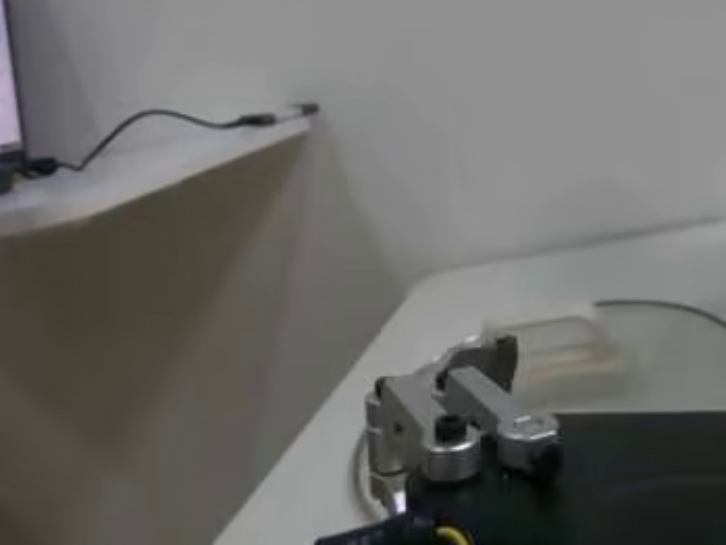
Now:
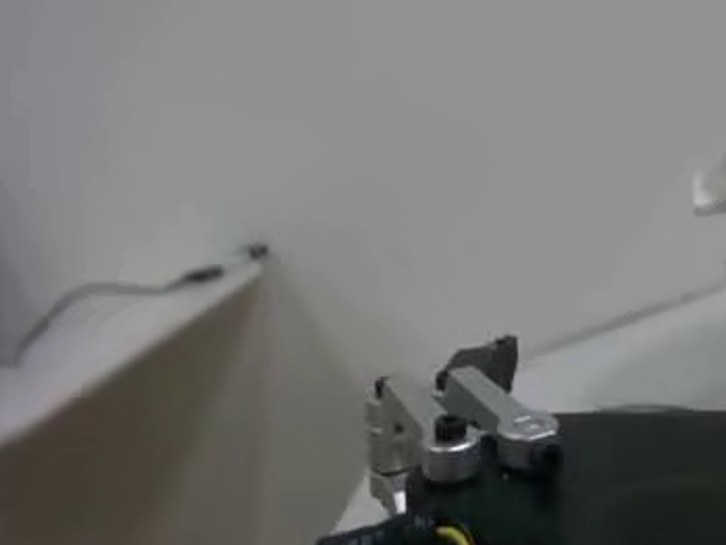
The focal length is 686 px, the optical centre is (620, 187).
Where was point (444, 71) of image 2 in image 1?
out of view
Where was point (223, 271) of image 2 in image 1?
[276, 120]
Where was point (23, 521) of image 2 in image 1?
[69, 325]
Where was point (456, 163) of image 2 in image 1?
[507, 54]
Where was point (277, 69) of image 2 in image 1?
out of view
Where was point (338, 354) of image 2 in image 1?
[369, 220]
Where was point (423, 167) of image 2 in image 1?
[475, 53]
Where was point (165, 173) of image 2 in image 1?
[231, 21]
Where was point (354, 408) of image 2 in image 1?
[377, 274]
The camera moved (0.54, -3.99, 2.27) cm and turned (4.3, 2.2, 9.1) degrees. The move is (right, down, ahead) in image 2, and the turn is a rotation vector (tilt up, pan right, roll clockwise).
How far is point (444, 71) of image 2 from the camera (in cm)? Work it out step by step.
In image 1: out of view, so can't triangulate
Estimated depth ≈ 70.2 cm
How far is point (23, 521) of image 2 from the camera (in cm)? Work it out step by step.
In image 1: (69, 325)
Lens distortion: too large to triangulate
Estimated depth ≈ 80.0 cm
